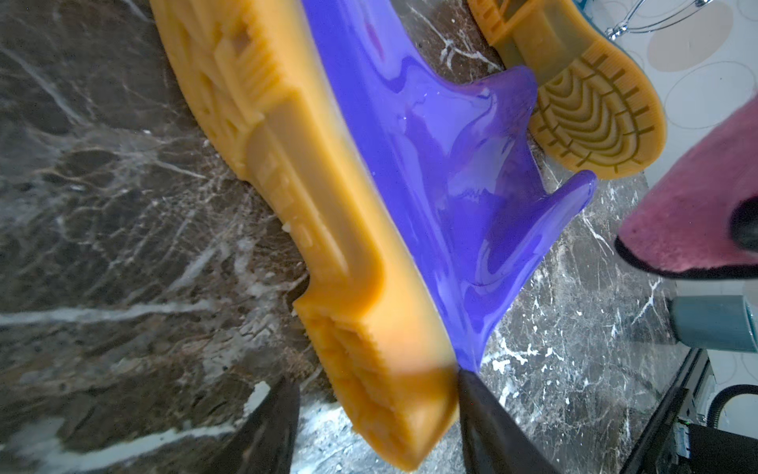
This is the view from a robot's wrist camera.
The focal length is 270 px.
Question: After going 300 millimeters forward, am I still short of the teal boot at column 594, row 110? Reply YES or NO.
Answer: NO

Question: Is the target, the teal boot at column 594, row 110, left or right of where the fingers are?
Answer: Right for the teal boot at column 594, row 110.

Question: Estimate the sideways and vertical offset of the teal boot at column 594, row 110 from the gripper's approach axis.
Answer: Move the gripper 199 millimeters to the right and 76 millimeters up.

